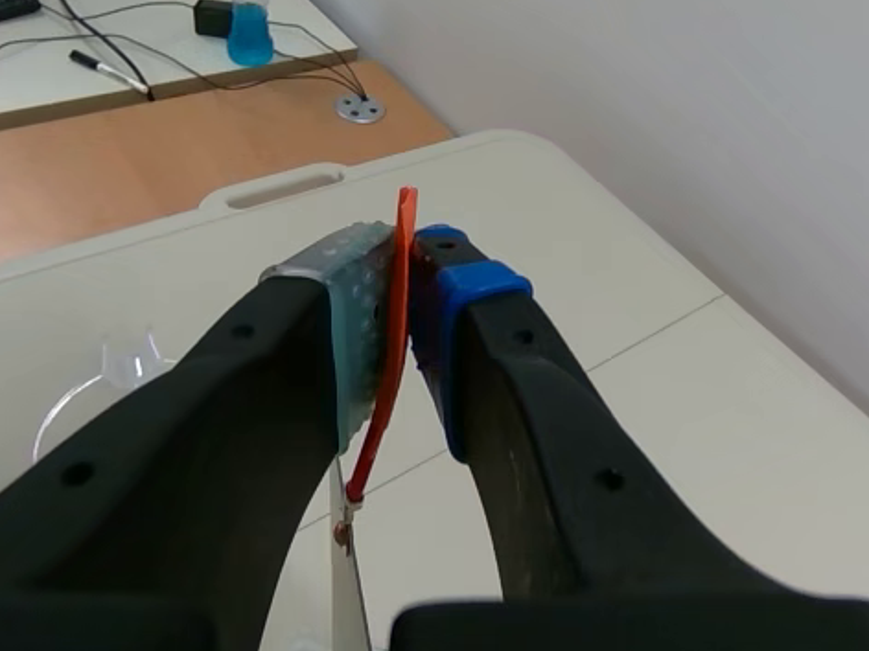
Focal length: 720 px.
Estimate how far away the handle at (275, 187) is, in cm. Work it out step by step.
Actual span ≈ 12.9 cm
Edge pixels: (199, 208), (345, 169)
Span in pixels = √((345 - 199)² + (208 - 169)²) = 151 px
Depth = focal length × actual span / span in pixels = 720 × 12.9 / 151 = 61.5 cm
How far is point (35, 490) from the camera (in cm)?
6.1
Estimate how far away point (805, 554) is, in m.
0.464
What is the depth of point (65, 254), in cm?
50.6
